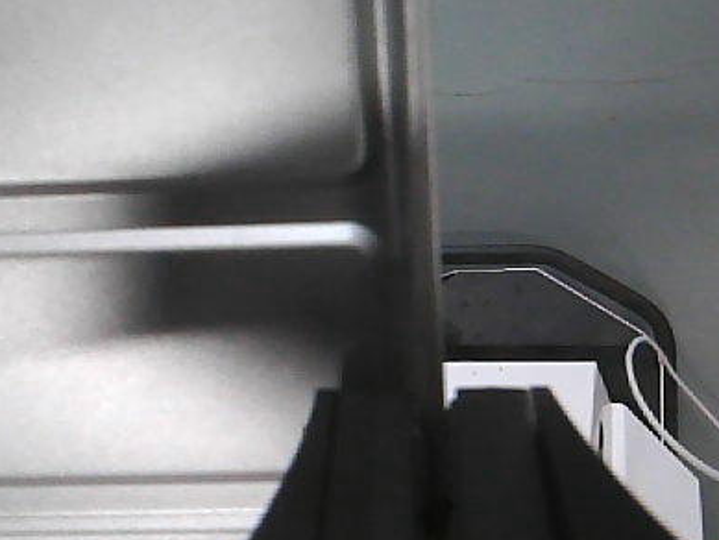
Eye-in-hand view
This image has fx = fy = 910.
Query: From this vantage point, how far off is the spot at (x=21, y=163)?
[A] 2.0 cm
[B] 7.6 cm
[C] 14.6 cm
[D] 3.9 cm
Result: [C]
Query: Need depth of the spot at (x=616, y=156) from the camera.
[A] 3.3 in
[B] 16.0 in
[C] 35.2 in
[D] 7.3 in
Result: [C]
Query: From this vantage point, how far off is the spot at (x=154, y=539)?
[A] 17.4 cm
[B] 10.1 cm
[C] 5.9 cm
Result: [A]
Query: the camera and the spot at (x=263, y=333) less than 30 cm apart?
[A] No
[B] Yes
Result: [B]
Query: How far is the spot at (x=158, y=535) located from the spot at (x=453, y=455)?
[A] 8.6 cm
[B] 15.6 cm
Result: [A]
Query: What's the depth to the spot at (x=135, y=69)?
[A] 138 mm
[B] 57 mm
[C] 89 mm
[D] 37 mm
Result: [A]
